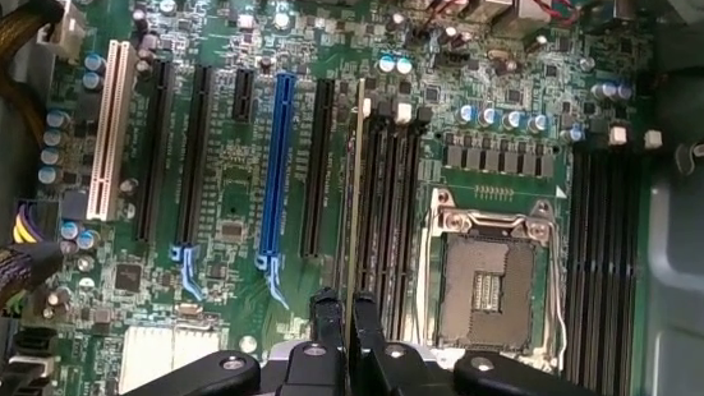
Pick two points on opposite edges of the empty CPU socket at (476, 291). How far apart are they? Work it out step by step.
True size ≈ 4.6 cm
Edge pixels: (444, 289), (530, 295)
Apparent size = √((530 − 444)² + (295 − 289)²) = 86 px
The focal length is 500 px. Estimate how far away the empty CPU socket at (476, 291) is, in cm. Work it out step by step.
Distance from the camera = focal length × true size / apparent size = 500 × 4.6 / 86 = 26.7 cm
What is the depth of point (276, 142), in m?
0.247
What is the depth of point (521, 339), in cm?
26.0
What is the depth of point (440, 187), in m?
0.263
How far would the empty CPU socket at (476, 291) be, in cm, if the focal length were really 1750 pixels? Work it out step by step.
Distance from the camera = focal length × true size / apparent size = 1750 × 4.6 / 86 = 93.6 cm
